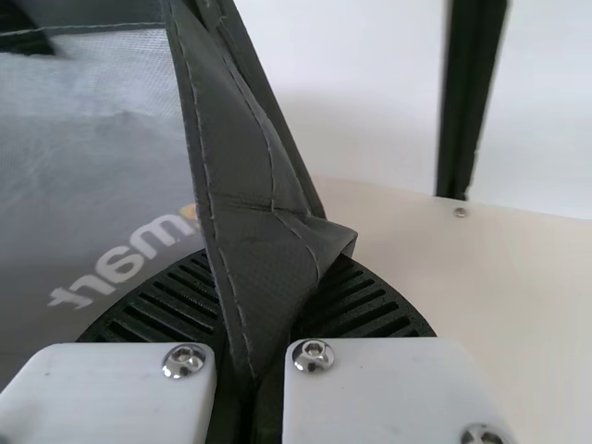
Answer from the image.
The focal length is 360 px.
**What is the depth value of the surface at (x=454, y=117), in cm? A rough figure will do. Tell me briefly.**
The depth of the surface at (x=454, y=117) is 35 cm.

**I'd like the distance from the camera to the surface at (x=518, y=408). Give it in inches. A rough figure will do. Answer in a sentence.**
The surface at (x=518, y=408) appears at a camera distance of 13 in.

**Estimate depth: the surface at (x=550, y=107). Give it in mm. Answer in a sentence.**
The distance between the lens and the surface at (x=550, y=107) is 308 mm.

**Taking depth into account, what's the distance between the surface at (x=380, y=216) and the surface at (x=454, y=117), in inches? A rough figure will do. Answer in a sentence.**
A straight line from the surface at (x=380, y=216) to the surface at (x=454, y=117) would be 6 in long.

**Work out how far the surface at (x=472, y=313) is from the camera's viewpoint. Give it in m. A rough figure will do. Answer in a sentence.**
The z-distance from the camera to the surface at (x=472, y=313) is 0.39 m.

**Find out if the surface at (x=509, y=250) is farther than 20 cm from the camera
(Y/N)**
Y

